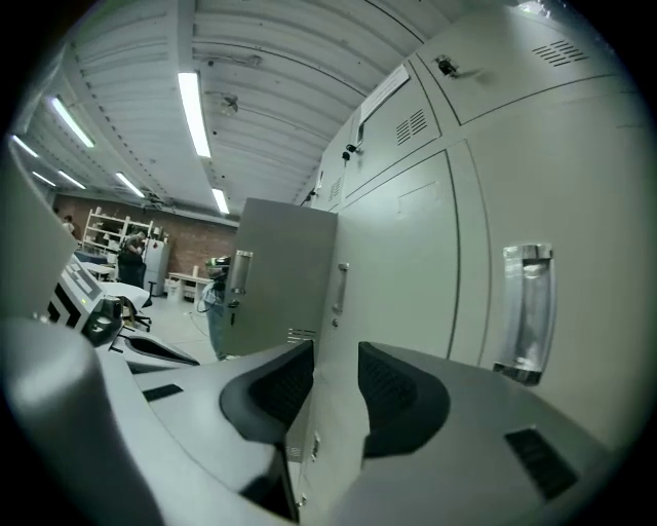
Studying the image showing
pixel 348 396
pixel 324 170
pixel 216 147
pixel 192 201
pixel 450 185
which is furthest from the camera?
pixel 192 201

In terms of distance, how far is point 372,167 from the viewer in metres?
0.306

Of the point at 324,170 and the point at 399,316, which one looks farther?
the point at 324,170

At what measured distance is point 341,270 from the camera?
13.58 inches

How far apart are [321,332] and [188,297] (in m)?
5.371

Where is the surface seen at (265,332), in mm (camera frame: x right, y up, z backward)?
(-167, -166, -357)

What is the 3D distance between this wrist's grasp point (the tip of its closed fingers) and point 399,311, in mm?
129

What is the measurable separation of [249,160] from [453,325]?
3107 millimetres

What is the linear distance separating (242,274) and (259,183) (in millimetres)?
3269

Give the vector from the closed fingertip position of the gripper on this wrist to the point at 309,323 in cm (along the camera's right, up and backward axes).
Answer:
(-5.0, -9.2, -27.3)

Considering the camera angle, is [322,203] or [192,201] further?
[192,201]

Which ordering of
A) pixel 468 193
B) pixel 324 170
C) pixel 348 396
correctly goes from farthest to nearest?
pixel 324 170 > pixel 348 396 > pixel 468 193

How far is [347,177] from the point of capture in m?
0.409

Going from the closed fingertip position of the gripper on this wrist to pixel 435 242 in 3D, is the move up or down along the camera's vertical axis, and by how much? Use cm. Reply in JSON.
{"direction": "up", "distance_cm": 8.0}

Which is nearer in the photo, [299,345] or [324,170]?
[299,345]

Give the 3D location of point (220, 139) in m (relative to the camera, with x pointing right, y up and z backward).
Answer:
(-1.643, 1.870, -1.607)

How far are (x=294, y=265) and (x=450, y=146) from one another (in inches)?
15.09

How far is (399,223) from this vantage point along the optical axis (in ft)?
0.714

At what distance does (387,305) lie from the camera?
0.212 m

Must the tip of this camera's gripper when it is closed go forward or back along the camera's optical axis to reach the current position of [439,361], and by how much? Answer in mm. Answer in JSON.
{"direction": "back", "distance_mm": 44}

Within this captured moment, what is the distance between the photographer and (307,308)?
0.383 m

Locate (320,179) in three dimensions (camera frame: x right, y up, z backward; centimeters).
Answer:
(-5.1, 39.6, -65.3)

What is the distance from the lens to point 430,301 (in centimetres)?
15.6

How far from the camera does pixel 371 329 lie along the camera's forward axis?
0.231 metres

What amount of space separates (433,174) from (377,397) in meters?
0.251

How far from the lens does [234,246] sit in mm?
360

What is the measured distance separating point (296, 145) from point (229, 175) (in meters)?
1.678
